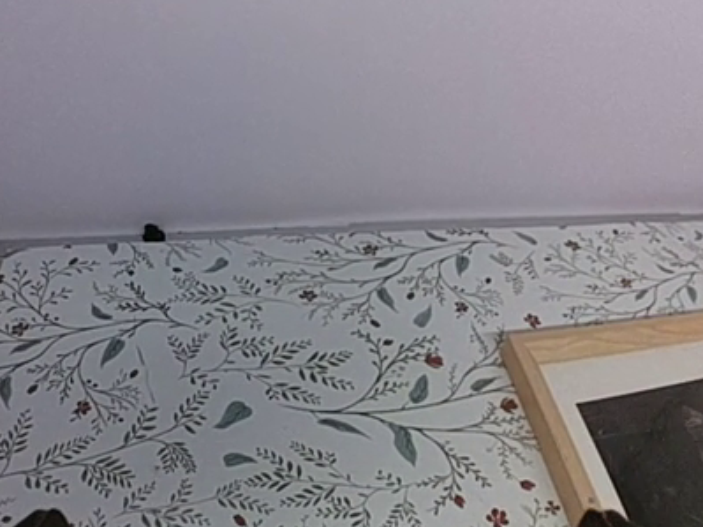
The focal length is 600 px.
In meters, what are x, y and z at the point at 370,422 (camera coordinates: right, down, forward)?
(0.015, 0.121, 0.450)

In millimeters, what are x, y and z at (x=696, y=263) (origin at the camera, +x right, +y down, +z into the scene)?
(428, 2, 661)

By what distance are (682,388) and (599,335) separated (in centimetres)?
10.0

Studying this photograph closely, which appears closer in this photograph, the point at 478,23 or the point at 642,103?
the point at 478,23

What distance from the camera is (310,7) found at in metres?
0.482

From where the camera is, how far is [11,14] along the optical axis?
1.369ft

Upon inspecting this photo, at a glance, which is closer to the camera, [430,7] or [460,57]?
[430,7]

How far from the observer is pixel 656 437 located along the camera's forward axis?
45.4cm

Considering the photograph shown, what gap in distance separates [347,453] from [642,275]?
408 mm

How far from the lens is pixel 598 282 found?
608mm

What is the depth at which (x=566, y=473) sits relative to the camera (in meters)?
0.411

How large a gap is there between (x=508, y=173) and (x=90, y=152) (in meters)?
0.438

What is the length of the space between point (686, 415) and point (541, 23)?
0.391 meters

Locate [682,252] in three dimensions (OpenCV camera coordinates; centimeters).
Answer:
(41.4, -1.1, 67.5)

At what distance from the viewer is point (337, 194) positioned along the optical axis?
61.7cm

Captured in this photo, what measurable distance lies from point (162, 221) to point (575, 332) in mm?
415

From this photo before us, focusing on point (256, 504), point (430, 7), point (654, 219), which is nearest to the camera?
point (256, 504)

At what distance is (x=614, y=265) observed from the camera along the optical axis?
637 mm

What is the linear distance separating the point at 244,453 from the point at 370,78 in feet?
1.138

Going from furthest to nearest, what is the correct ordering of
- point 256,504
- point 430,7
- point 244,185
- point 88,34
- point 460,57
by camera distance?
point 244,185, point 460,57, point 430,7, point 88,34, point 256,504

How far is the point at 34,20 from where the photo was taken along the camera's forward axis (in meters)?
0.426

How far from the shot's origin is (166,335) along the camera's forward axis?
1.595 feet

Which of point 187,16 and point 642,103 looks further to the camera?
point 642,103
